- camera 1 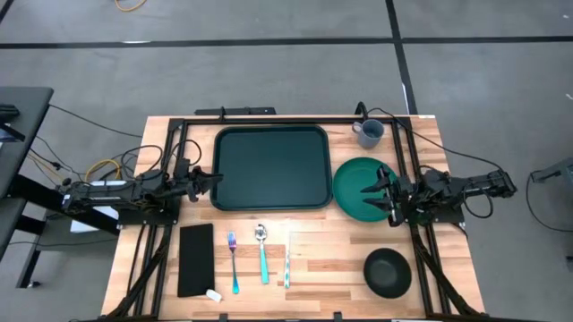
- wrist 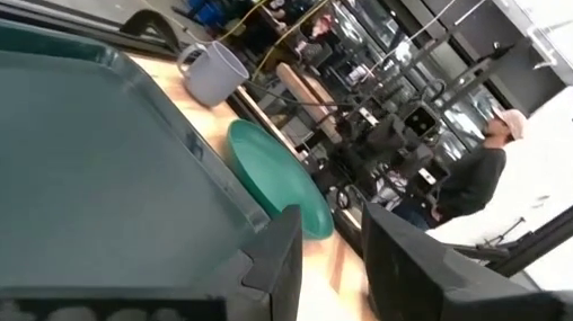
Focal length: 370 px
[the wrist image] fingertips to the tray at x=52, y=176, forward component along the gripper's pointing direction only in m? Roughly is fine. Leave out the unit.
0.17
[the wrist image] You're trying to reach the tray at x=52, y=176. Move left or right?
left
